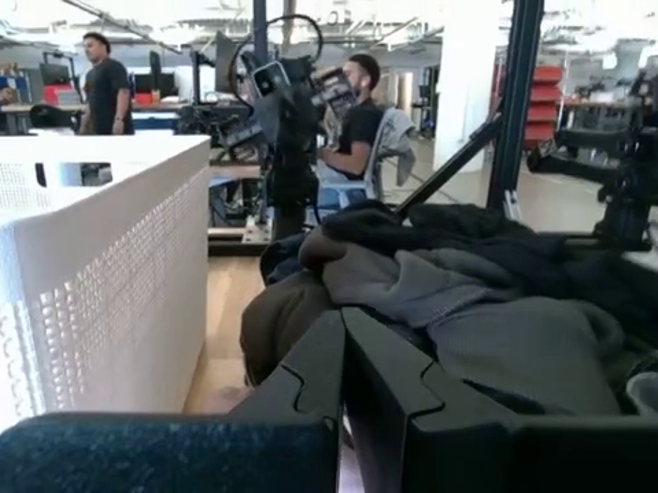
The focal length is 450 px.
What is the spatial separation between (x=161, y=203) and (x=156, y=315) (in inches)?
2.91

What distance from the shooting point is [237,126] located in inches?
23.27

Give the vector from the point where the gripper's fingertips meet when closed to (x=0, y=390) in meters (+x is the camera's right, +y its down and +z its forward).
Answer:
(-0.123, 0.033, 0.044)

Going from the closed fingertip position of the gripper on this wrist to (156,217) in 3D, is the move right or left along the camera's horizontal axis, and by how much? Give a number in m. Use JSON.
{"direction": "left", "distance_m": 0.108}

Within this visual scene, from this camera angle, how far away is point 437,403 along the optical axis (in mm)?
61

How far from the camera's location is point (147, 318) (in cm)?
25.8

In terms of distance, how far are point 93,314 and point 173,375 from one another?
16.9cm

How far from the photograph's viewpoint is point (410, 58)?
4.93 m

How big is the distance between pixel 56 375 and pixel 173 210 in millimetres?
159

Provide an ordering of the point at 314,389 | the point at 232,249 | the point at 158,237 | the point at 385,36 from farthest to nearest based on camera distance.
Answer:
1. the point at 385,36
2. the point at 232,249
3. the point at 158,237
4. the point at 314,389

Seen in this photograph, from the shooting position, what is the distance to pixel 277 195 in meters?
0.73

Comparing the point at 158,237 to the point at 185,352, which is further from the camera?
the point at 185,352

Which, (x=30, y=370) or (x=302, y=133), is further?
(x=302, y=133)

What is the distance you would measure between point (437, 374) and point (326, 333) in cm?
2.4

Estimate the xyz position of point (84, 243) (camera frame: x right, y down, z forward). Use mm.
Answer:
(-96, -1, 168)

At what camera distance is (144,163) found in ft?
1.46

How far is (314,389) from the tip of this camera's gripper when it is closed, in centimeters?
4.6

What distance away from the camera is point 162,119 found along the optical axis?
8.317ft

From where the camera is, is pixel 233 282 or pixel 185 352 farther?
pixel 233 282

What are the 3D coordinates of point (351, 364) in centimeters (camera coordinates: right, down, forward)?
(0.4, 2.3, 8.8)

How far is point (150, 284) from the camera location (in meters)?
0.26

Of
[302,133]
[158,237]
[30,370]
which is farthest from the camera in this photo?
[302,133]

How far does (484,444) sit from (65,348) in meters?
0.17

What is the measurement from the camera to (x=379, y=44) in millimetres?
4882

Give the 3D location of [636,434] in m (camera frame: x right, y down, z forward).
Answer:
(0.024, 0.015, 0.035)

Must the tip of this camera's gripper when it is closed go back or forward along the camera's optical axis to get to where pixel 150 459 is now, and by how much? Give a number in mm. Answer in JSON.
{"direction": "back", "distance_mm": 77}

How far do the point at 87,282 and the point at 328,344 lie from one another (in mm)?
136
